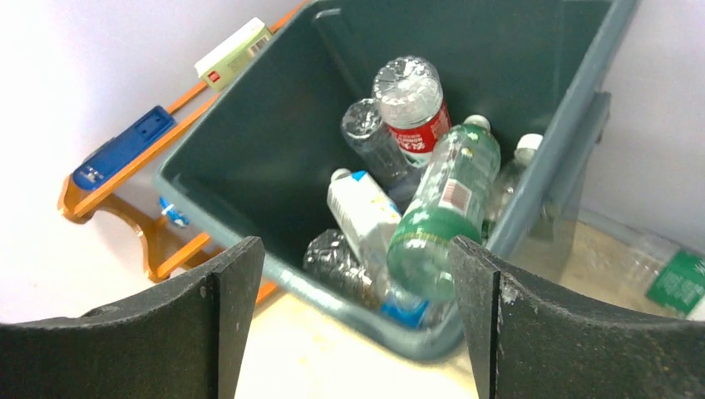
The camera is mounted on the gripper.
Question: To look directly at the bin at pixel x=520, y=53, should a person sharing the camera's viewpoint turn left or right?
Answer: Right.

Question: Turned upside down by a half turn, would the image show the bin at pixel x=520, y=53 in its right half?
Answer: No.

